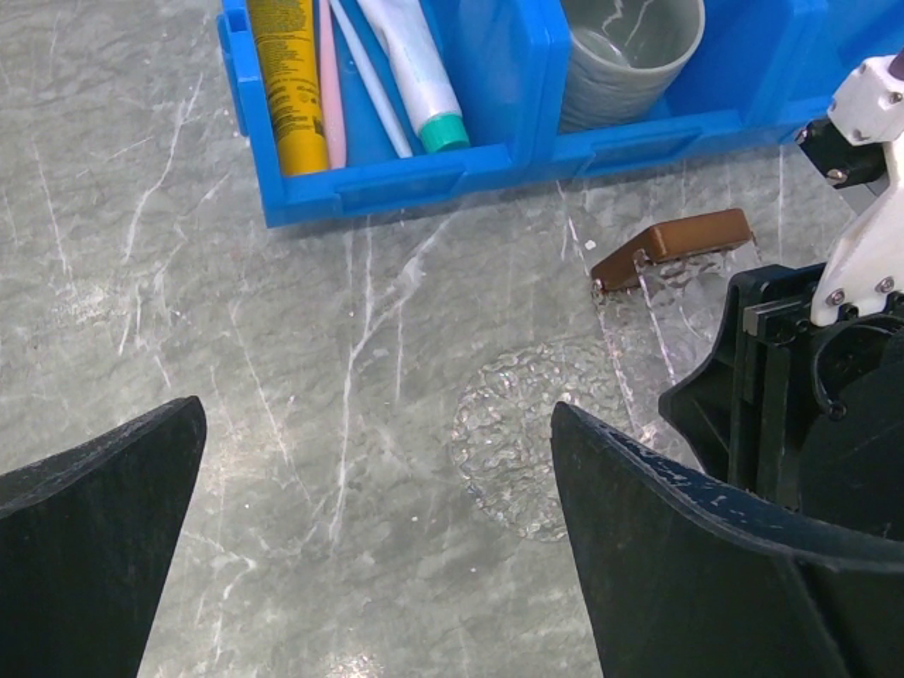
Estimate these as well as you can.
**Question:** Does the extended centerline of the gripper come within 36 mm of the toothbrushes near (331,85)?
[A] No
[B] Yes
**Answer:** A

**Question:** Give the along-axis distance from the fingertip plane to the toothbrushes near (331,85).
[A] 541 mm
[B] 289 mm
**Answer:** B

**Question:** How much do the fingers need to go left or right to get in line with the blue bin near (367,191) in millimeters?
**Answer:** Left: 13 mm.

**Question:** Advance the TCP 330 mm along its approach direction: would it remain short of the blue bin near (367,191)?
[A] No
[B] Yes
**Answer:** A

